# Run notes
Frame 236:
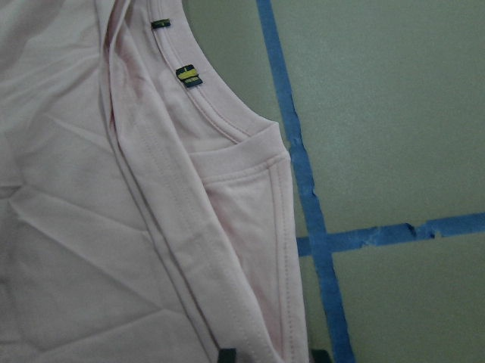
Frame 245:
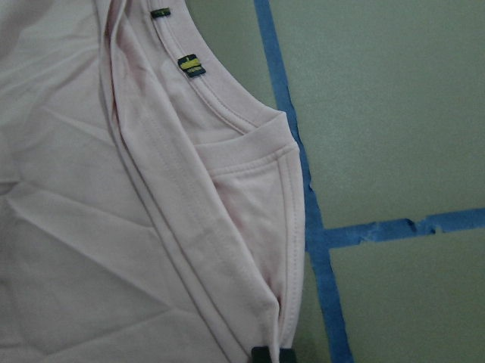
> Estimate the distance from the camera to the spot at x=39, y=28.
227 millimeters
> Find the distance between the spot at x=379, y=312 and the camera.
159 millimeters
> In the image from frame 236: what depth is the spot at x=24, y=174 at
197 millimeters
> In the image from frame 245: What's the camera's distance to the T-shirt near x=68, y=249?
172 millimeters
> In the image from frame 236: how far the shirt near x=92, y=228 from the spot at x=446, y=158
198 millimeters
